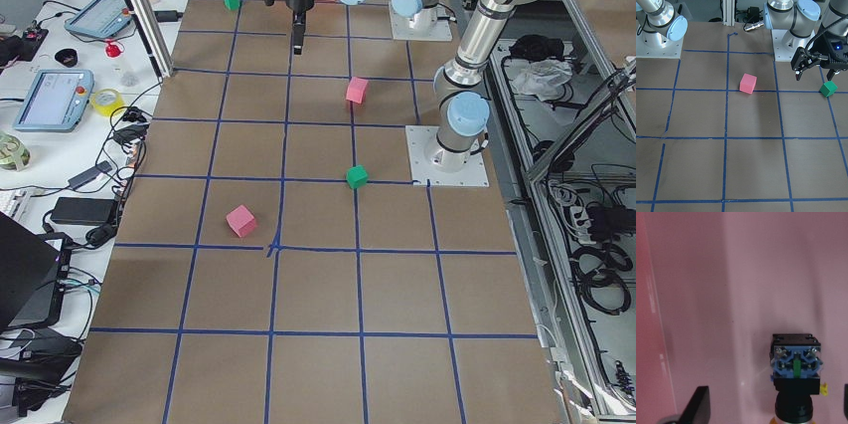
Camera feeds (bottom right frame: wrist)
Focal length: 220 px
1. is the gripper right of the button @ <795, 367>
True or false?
false
